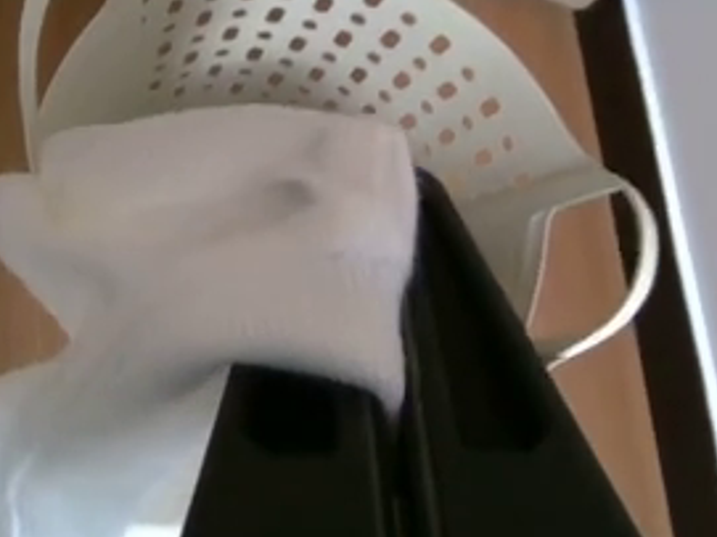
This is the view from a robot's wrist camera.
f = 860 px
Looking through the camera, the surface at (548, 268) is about 1.10 m away.
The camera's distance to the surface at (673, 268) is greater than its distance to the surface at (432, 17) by 0.35 m.
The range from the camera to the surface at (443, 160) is 0.83 m.
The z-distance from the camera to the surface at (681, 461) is 1.08 m.
